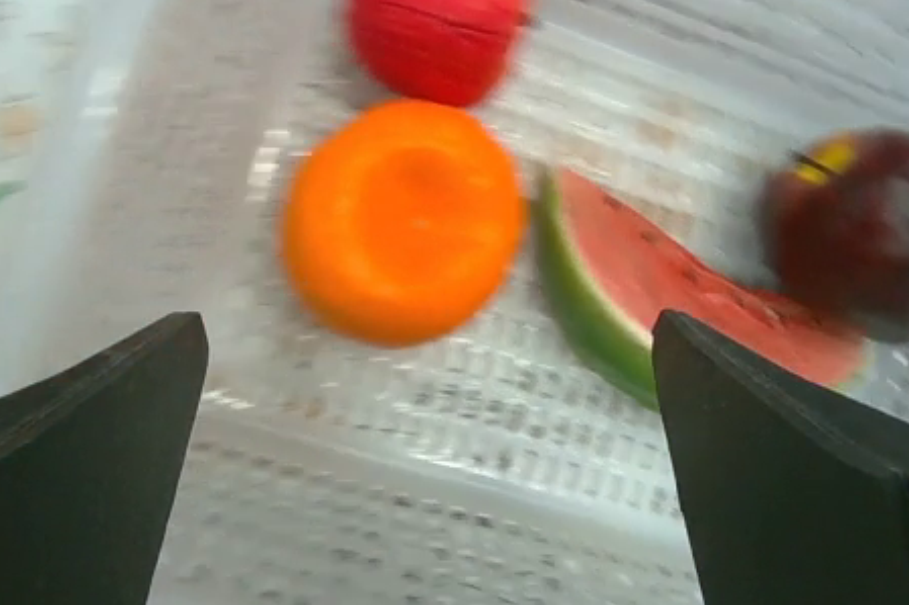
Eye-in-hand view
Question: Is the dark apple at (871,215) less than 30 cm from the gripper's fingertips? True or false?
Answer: true

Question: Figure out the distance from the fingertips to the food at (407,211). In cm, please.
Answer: 10.9 cm

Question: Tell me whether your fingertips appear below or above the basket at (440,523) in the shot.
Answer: above

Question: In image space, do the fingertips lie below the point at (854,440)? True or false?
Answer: false

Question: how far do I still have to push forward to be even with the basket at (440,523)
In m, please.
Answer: 0.029 m

